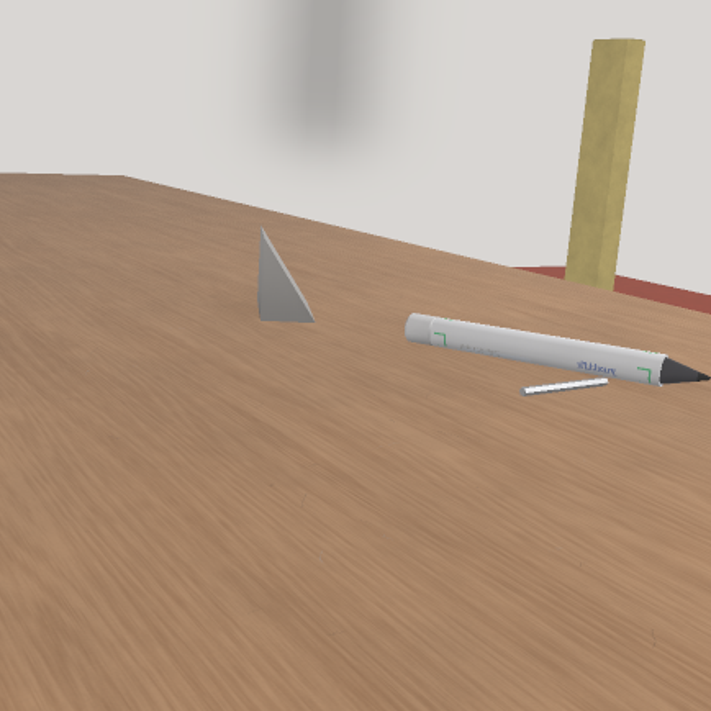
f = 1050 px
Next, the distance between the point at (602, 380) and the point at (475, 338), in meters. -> 0.068
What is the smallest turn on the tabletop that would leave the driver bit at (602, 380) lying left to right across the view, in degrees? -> 36
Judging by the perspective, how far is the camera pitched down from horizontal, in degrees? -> 13
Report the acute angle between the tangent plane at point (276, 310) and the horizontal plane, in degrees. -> 90
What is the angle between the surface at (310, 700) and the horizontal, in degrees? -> 0
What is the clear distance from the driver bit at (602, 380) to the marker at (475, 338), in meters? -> 0.010
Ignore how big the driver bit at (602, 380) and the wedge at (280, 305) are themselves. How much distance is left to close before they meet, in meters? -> 0.154
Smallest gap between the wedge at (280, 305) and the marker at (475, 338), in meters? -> 0.058
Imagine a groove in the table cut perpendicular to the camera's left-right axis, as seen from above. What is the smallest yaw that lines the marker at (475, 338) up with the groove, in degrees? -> 62
